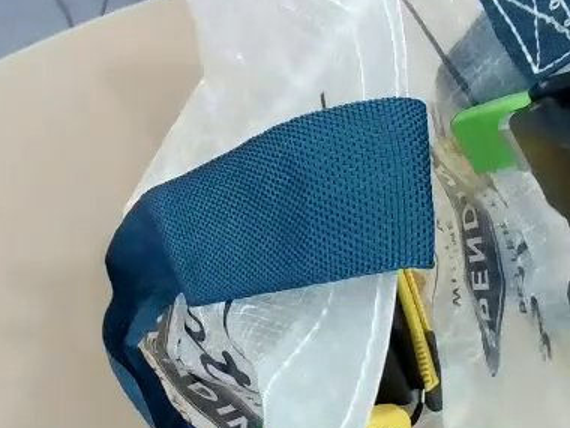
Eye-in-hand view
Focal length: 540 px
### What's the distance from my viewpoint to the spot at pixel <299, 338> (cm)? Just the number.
11.3

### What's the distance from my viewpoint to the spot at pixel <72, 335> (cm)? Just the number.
35.8

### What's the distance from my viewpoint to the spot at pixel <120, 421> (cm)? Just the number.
35.2

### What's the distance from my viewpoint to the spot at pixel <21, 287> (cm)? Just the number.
35.7

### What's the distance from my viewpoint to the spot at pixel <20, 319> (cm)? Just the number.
35.3

